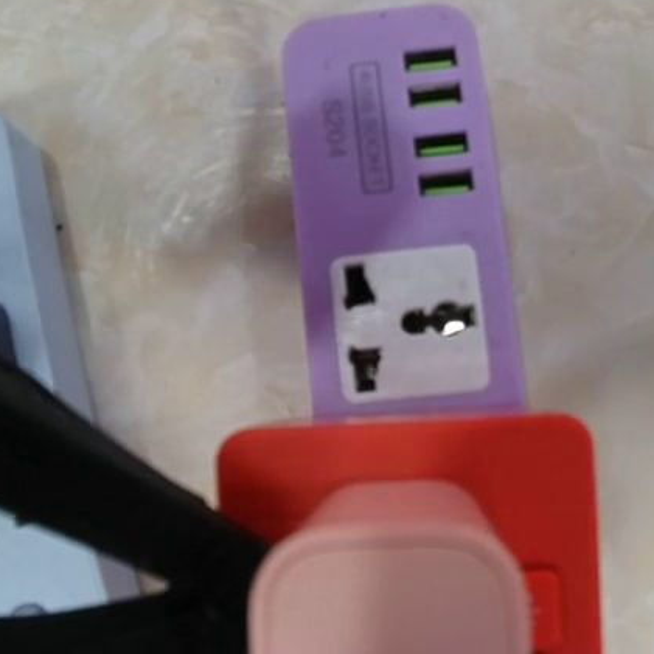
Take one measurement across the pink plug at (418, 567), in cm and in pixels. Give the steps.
Real span ≈ 2.5 cm
Edges: (261, 567), (519, 567)
Apparent span = 519 - 261 = 258 px
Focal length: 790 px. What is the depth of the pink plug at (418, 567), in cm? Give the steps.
Depth = focal length · real span / apparent span = 790 · 2.5 / 258 = 7.7 cm
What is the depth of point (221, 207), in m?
0.217
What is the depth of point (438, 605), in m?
0.073
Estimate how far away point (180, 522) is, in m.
0.091
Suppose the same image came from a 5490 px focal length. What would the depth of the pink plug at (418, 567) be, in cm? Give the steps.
Depth = focal length · real span / apparent span = 5490 · 2.5 / 258 = 53.2 cm
